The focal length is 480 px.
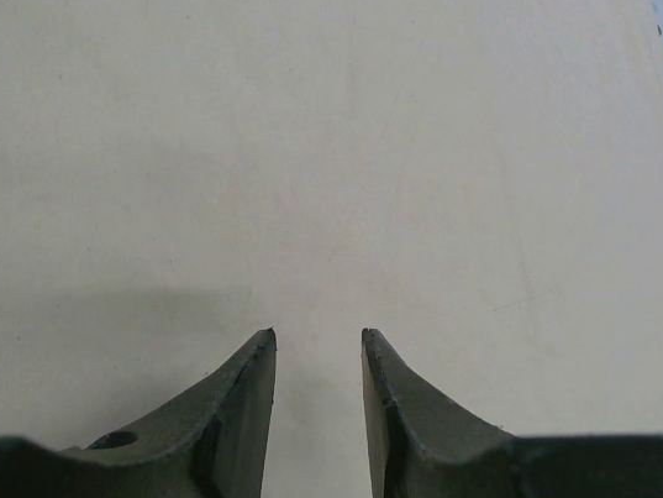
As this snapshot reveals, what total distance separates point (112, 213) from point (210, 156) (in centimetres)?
4.9

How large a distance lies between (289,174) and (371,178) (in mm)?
49

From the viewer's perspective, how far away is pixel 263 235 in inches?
8.67

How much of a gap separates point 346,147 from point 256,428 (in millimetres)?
177

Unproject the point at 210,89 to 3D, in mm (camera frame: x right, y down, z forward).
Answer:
(-55, -73, 223)

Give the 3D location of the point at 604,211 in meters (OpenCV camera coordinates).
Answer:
(0.219, -0.030, 0.378)

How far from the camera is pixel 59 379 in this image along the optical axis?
0.17 metres

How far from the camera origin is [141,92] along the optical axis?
0.20 meters

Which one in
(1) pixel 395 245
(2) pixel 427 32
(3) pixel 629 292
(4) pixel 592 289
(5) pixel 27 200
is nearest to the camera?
(5) pixel 27 200

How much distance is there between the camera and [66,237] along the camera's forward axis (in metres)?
0.18

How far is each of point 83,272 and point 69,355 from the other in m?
0.03

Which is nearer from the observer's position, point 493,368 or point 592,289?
point 493,368

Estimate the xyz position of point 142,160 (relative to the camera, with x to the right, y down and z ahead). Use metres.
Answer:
(-0.077, -0.036, 0.200)

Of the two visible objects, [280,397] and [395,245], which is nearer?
[280,397]

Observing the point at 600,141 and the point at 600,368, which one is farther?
the point at 600,141

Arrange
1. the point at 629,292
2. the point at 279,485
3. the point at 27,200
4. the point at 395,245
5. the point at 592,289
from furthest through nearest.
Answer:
the point at 629,292 > the point at 592,289 > the point at 395,245 > the point at 279,485 > the point at 27,200

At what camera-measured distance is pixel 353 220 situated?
0.813ft

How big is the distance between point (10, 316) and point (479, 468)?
17.4cm

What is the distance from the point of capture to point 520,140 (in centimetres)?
33.9

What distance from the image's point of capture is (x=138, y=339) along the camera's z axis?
0.602ft

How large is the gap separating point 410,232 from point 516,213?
98mm

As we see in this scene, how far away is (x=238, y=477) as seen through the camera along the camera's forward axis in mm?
88

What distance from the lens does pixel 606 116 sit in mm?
414
